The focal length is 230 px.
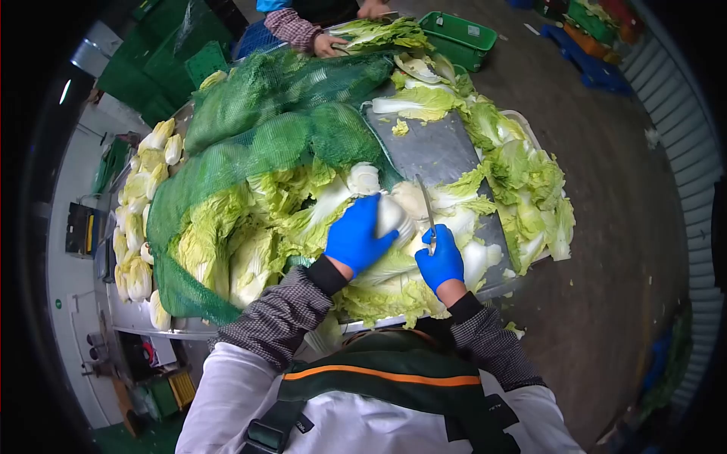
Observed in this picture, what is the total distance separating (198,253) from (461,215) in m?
0.600

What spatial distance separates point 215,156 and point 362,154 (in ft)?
1.131

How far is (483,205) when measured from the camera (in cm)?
48.1

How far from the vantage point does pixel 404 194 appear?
1.564 feet

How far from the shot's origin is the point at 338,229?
0.361 m

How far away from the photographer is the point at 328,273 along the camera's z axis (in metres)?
0.339

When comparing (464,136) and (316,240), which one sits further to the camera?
(464,136)

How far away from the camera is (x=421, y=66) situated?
57.8 centimetres

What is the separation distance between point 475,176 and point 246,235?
561 millimetres

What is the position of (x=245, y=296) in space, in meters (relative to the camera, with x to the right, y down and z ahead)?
(-0.303, 0.139, 0.456)

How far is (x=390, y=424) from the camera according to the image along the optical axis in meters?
0.172

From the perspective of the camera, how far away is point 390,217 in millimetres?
396

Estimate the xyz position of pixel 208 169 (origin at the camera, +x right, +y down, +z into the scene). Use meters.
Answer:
(-0.377, -0.149, 0.399)

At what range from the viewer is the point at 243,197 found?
46.1cm

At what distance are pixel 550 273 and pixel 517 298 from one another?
0.256m

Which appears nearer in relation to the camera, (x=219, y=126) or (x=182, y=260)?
(x=182, y=260)

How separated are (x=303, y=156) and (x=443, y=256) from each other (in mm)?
384

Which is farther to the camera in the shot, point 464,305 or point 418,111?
point 418,111

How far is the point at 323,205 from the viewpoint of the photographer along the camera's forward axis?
0.538m

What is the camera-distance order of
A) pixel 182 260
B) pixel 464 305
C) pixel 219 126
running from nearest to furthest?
1. pixel 464 305
2. pixel 182 260
3. pixel 219 126

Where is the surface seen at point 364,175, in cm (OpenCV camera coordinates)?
(-3.1, -13.7, 51.2)

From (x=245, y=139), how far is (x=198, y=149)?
310 mm

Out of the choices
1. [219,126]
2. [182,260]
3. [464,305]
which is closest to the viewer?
[464,305]
